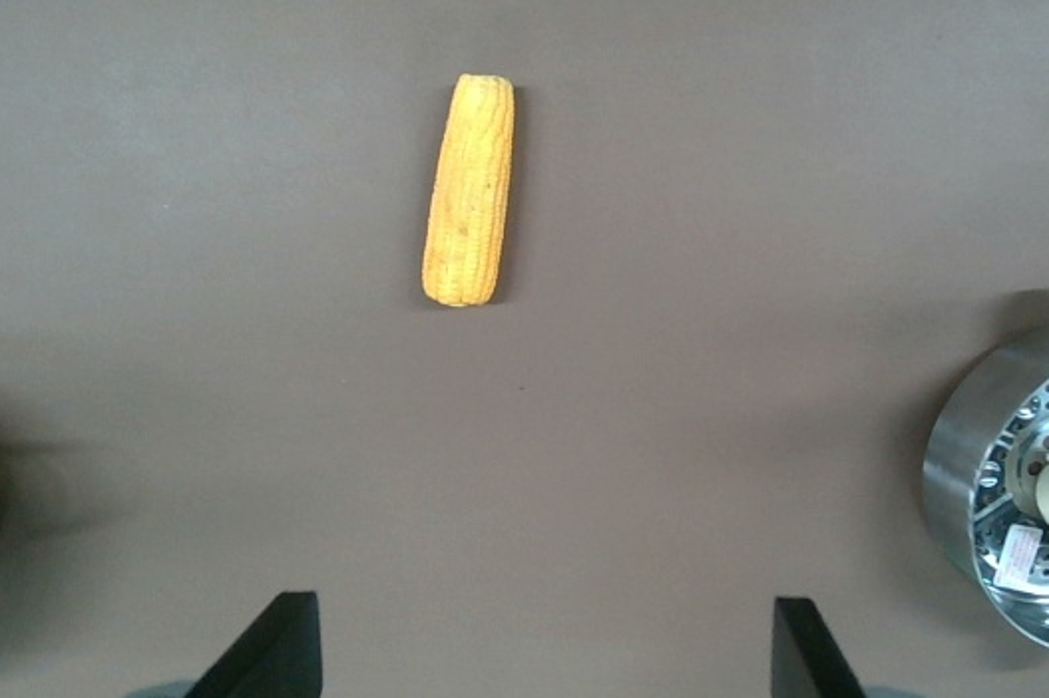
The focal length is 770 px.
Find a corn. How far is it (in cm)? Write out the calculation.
Pixel: (472, 172)
Endpoints: (455, 304), (486, 75)
Size in the image = sqrt((486 - 455)^2 + (304 - 75)^2) = 231 px
Actual size ≈ 15.2 cm
Distance = focal length * actual size / size in the image = 770 * 15.2 / 231 = 50.7 cm
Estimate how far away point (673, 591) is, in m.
0.619
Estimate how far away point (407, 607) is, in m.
0.613
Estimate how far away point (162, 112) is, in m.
0.532
